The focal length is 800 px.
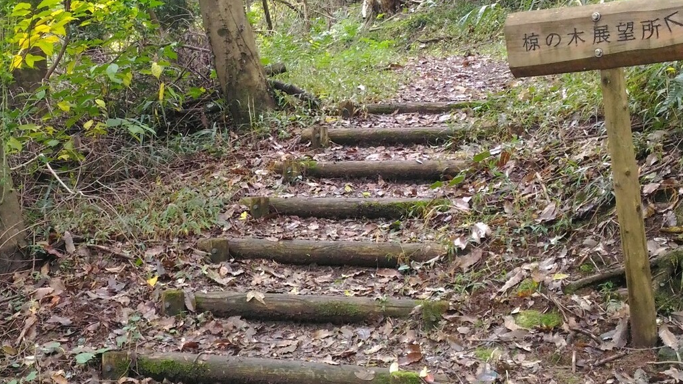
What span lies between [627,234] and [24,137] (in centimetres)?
431

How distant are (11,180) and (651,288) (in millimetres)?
3972

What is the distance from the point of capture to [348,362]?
14.4ft

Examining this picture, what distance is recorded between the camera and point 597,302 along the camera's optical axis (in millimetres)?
4453

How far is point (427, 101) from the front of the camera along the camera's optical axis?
7848 mm

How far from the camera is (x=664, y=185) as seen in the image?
4956mm

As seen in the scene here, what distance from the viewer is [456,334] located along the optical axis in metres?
4.44

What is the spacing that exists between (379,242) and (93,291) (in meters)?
1.90

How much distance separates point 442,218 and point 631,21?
2.24m

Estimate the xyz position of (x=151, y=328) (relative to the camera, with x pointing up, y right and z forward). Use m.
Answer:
(-0.83, -1.16, 4.80)

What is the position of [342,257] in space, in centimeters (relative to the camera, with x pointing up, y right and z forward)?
(-43, 0, 539)

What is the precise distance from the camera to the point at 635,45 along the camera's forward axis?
366cm

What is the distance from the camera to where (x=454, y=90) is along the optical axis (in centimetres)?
837

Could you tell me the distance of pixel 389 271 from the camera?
524 cm

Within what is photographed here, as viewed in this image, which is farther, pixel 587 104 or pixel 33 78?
pixel 33 78

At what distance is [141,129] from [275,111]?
1.50 metres

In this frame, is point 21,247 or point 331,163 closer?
point 21,247

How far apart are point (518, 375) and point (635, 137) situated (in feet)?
6.89

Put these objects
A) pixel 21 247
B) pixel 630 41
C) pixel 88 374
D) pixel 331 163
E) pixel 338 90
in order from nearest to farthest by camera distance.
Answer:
pixel 630 41
pixel 88 374
pixel 21 247
pixel 331 163
pixel 338 90

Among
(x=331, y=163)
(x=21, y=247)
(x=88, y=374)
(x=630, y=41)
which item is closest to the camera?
(x=630, y=41)

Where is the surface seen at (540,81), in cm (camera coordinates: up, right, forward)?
(98, 173, 720)

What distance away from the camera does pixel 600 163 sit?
5.36 meters

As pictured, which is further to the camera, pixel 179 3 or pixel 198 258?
pixel 179 3
